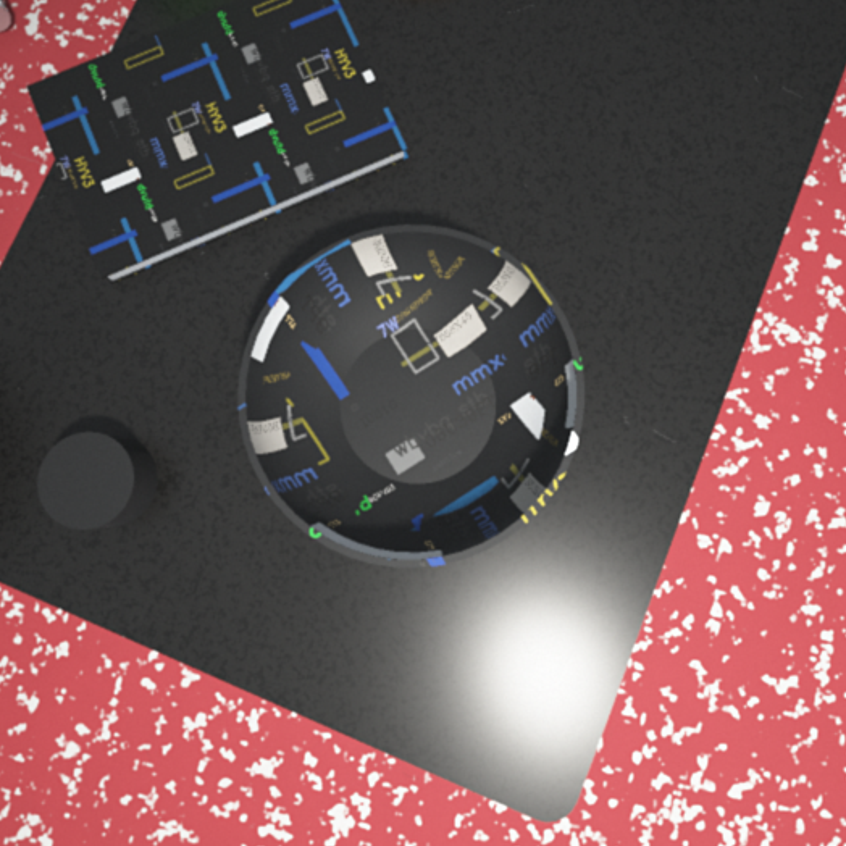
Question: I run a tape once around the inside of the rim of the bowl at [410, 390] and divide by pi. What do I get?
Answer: 15.4 cm

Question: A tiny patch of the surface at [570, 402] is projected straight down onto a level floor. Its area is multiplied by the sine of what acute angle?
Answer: 14°

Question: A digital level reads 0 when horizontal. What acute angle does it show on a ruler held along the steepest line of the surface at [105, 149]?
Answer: 0°

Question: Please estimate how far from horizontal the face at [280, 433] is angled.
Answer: 59°

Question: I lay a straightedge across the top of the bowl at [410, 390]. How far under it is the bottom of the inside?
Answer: 5.0 cm

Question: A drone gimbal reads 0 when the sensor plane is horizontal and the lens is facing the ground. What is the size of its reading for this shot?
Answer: 7°

